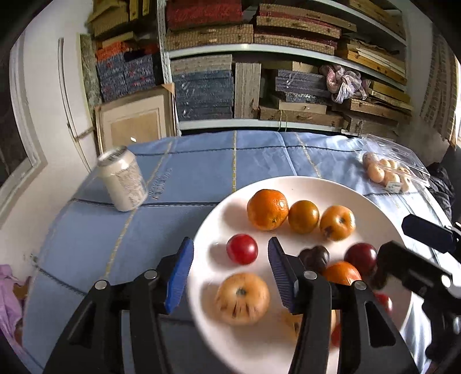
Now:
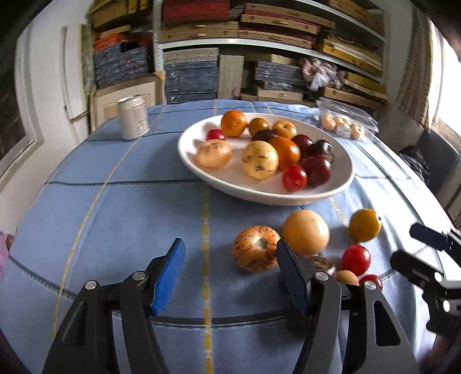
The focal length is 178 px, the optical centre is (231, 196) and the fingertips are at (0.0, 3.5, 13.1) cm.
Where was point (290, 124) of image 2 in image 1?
[348, 214]
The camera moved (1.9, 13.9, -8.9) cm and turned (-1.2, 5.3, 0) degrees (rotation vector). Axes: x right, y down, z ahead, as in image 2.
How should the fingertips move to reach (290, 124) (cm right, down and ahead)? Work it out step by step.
In image 1: (348, 214)
Lens distortion: too large to triangulate
Estimated depth ≈ 27.2 cm
Right of the camera ≈ 10.0 cm
Down from the camera ≈ -12.2 cm
From the fingertips = (right, down, depth) - fingertips = (10.0, -12.2, 27.2) - (0.0, 3.5, 13.1) = (10.0, -15.7, 14.1) cm
Is that point where the fingertips would close? no
